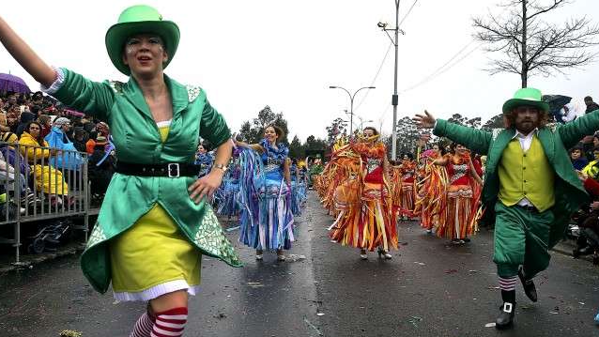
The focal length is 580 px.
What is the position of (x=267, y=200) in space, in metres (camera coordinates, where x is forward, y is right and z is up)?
(8.80, -0.50, -0.49)

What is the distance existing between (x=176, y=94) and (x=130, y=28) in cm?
42

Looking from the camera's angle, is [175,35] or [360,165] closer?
[175,35]

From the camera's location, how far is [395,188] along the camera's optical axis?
17420 millimetres

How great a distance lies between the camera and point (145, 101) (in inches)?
119

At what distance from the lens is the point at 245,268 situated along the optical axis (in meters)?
7.79

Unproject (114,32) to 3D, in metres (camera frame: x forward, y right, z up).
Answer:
(2.97, -0.96, 0.71)

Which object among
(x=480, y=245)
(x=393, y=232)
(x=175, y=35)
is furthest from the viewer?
(x=480, y=245)

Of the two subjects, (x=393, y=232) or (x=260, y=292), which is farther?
(x=393, y=232)

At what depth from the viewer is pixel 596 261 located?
8.52 metres

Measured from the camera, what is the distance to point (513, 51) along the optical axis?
2233 cm

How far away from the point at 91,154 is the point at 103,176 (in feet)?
1.58

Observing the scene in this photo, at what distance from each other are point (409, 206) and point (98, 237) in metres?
16.2

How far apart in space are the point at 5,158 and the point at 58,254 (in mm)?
1865

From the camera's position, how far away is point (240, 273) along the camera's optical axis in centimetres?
736

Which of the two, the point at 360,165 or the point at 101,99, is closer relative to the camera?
the point at 101,99

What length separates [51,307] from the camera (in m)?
5.36

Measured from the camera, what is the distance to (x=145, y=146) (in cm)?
293

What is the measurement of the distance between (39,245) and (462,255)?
643 cm

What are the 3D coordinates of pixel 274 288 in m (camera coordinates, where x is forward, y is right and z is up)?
(6.41, -0.28, -1.33)

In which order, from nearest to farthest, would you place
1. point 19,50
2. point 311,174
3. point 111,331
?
1. point 19,50
2. point 111,331
3. point 311,174

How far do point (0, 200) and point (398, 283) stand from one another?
4.98m

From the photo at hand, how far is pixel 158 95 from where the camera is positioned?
3114mm
